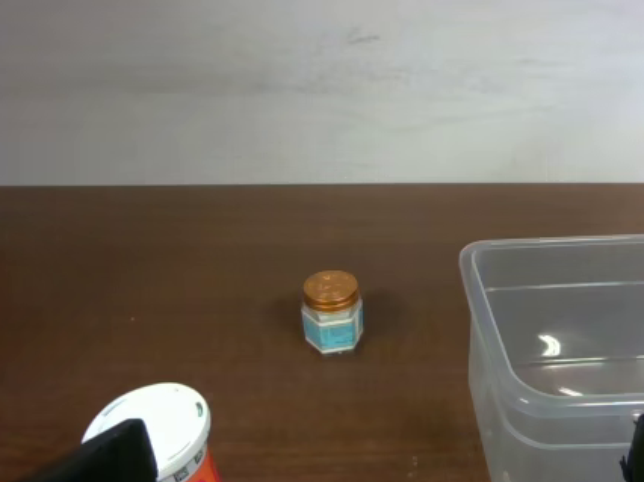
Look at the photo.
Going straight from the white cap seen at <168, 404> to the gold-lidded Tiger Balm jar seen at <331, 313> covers 18.0 cm.
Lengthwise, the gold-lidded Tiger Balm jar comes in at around 5.9 cm.
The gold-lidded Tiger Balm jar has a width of 4.1 cm.
